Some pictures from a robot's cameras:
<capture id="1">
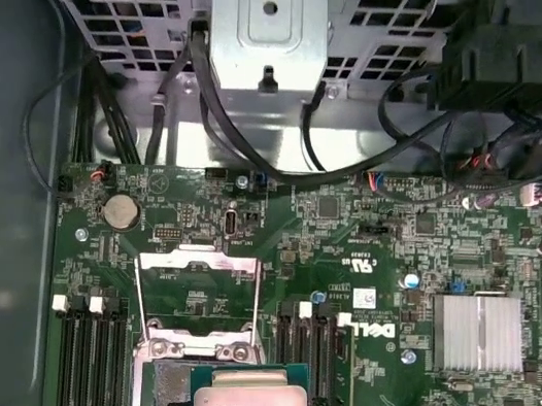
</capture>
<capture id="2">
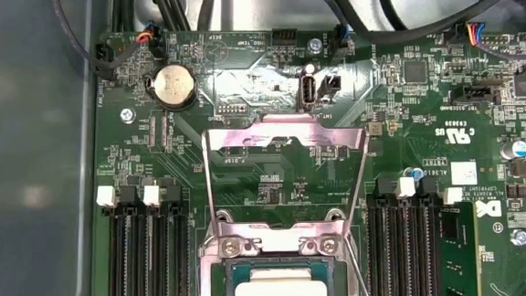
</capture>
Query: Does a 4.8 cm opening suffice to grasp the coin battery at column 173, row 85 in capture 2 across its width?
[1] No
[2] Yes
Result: 2
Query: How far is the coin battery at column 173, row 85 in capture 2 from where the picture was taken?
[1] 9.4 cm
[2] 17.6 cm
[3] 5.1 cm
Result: 2
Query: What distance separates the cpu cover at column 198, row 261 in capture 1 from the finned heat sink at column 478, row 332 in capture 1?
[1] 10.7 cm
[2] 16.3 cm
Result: 2
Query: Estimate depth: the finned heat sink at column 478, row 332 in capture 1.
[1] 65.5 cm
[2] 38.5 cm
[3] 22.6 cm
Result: 3
